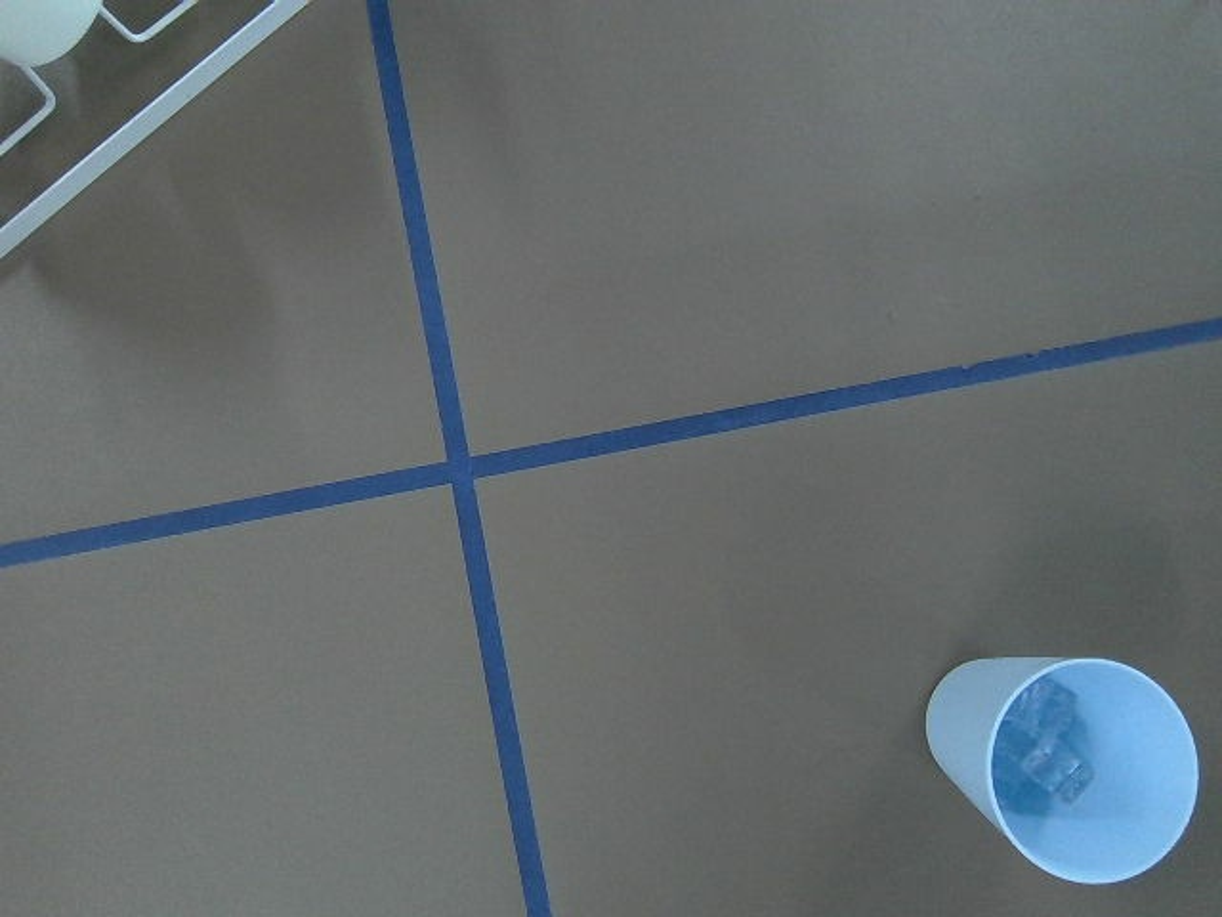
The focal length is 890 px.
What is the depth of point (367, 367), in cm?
39.7
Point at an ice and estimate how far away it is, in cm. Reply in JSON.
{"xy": [1049, 751], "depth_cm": 37.1}
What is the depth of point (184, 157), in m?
0.402
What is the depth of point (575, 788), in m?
0.385
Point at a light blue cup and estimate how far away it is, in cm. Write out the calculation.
Pixel: (965, 747)
Endpoints: (993, 826), (1149, 677)
Span in pixels = sqrt((1149 - 993)^2 + (826 - 677)^2) = 216 px
Real span: about 7.7 cm
Distance from the camera = focal length * real span / span in pixels = 890 * 7.7 / 216 = 31.7 cm
